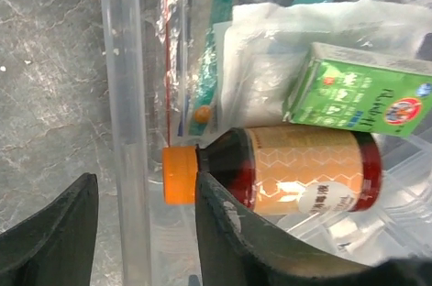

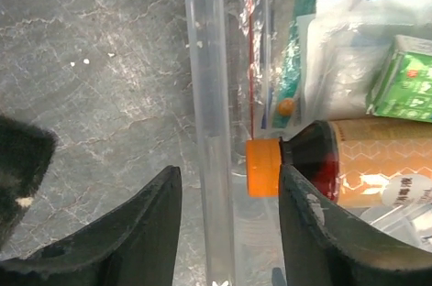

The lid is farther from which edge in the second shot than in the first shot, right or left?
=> left
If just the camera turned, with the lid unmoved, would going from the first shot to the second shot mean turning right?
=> no
